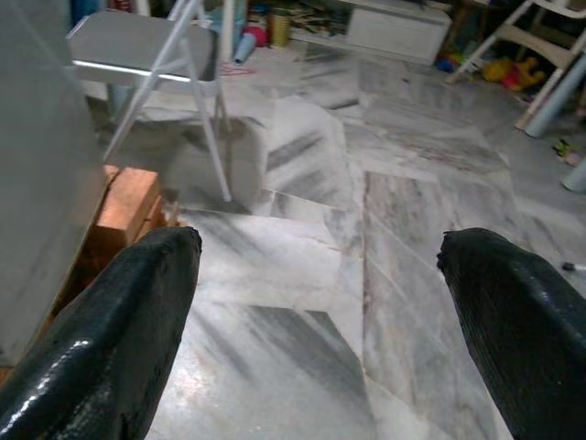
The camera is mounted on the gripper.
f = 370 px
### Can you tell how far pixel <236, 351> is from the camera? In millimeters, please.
838 millimeters, roughly.

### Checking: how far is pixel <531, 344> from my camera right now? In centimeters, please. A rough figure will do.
I'd say 6 centimeters.

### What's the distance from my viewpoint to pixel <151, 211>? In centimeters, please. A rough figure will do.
Maybe 90 centimeters.

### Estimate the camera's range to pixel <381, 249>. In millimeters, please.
It's 1133 millimeters away.

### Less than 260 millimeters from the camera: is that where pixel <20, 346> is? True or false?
False.

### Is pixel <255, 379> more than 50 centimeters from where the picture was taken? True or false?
True.

